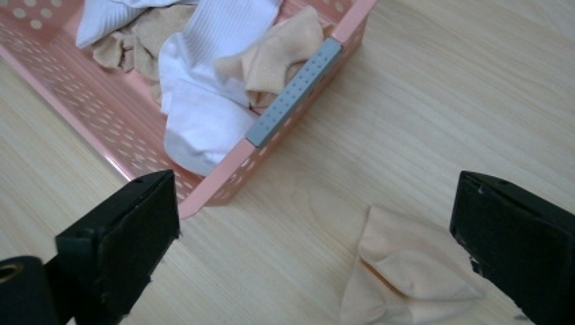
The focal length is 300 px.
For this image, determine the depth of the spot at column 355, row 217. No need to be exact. The depth is 9 in.
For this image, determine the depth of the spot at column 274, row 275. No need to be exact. The depth is 9 in.
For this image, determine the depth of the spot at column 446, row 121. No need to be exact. The depth is 9 in.
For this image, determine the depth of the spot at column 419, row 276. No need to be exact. The depth is 8 in.
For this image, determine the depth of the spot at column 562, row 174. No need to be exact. The depth is 9 in.
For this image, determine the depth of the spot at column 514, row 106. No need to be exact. The depth is 9 in.
